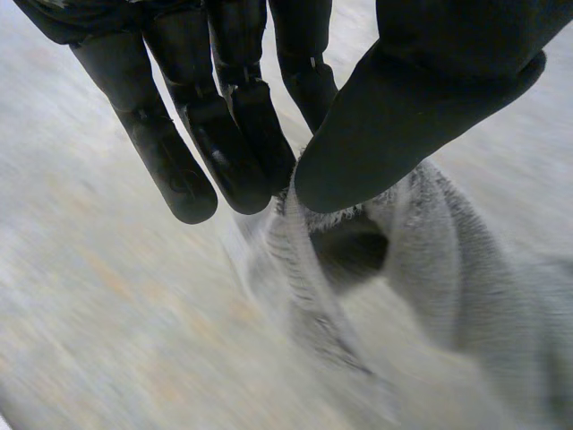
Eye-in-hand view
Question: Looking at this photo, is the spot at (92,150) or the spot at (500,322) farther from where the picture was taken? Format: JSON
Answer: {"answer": "spot at (92,150)"}

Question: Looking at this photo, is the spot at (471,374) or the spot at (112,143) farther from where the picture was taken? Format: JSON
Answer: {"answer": "spot at (112,143)"}

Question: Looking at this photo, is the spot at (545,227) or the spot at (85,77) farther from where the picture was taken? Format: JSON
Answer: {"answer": "spot at (85,77)"}

